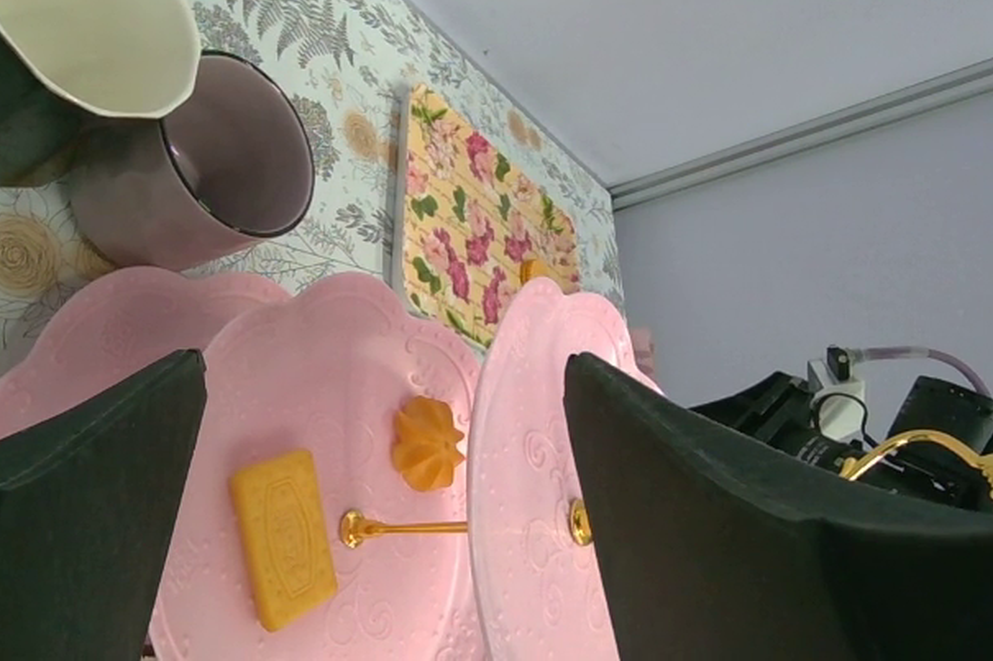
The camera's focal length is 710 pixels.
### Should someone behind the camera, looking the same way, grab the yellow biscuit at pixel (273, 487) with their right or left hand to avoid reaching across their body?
Left

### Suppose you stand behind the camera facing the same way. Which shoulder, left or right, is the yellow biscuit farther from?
Right

